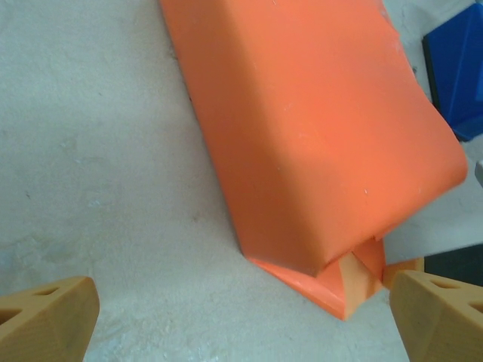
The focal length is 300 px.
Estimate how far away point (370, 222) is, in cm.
14.4
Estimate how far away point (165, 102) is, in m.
0.192
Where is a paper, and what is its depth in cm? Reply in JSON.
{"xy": [317, 136], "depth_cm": 14.3}
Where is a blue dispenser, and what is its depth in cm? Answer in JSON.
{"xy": [460, 75], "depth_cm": 35.1}
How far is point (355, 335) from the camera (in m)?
0.217
